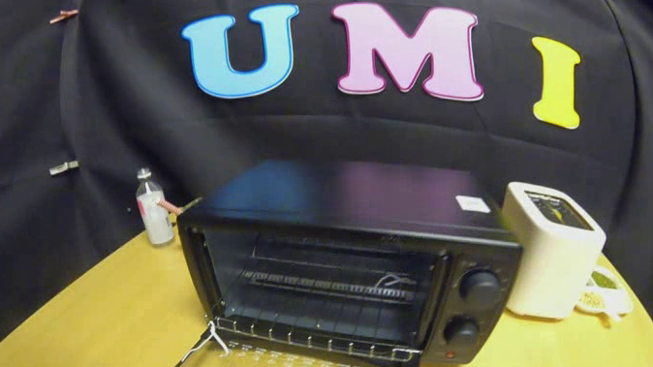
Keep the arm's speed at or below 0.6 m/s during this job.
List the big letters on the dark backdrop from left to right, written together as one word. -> UMI
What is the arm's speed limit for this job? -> The arm's speed limit is 0.6 m/s.
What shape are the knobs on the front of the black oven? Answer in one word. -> Round
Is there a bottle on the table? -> Yes, there is.
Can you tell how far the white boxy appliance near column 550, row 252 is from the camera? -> 33.2 cm
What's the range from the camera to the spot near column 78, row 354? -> 29.0 cm
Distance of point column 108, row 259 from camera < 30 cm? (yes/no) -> no
